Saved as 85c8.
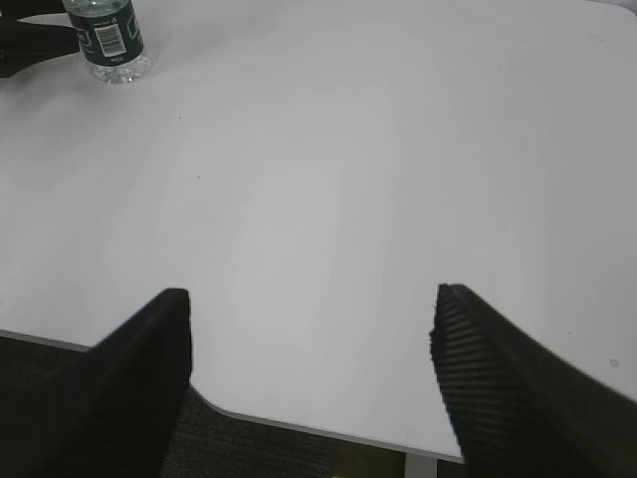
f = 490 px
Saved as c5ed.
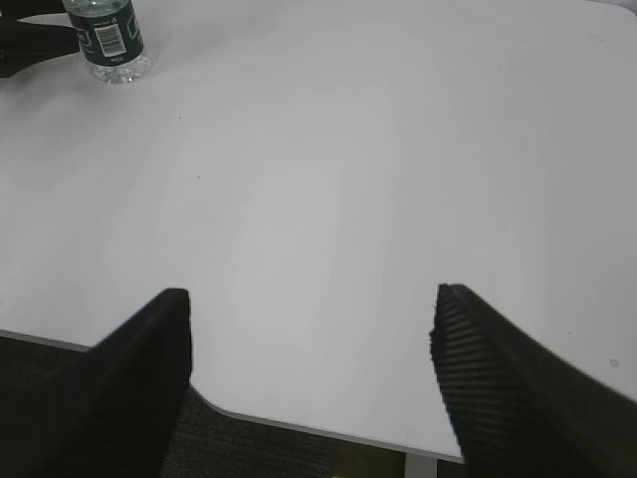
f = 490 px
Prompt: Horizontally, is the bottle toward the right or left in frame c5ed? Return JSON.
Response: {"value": "left"}

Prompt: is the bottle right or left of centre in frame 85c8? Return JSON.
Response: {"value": "left"}

